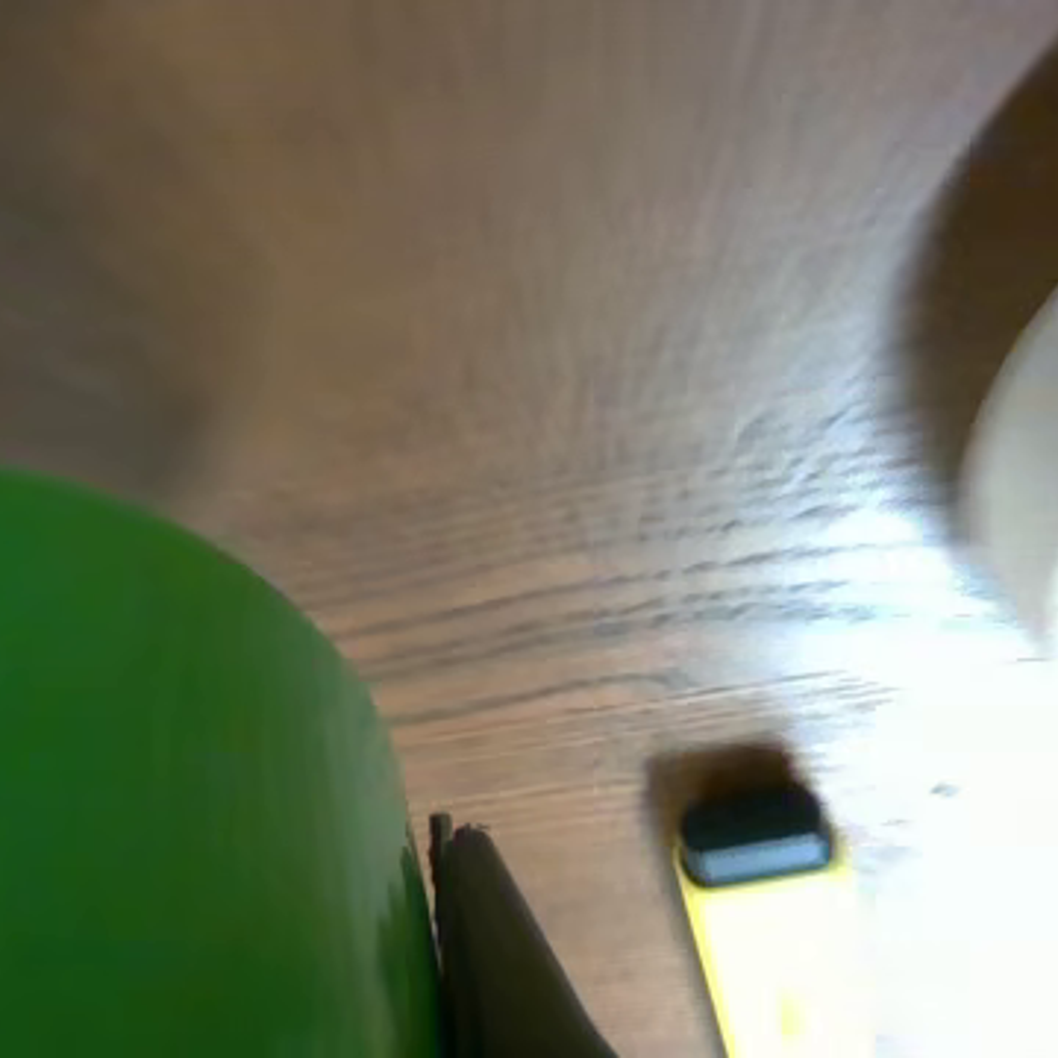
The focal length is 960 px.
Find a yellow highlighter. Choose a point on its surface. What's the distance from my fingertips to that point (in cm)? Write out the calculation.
Where the fingertips would meet: at (394, 875), depth ≈ 9.5 cm
Yellow highlighter: at (762, 862), depth ≈ 14.1 cm
Forward = object depth - fingertip depth = 14.1 - 9.5 = 4.6 cm
Right of the fingertips ≈ 5.4 cm
Down from the fingertips ≈ 1.5 cm
Distance = sqrt(forward^2 + right^2 + down^2) = sqrt(4.6^2 + 5.4^2 + 1.5^2) = 7.3 cm
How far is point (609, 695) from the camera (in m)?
0.14
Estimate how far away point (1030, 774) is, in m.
0.14
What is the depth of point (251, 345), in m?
0.11
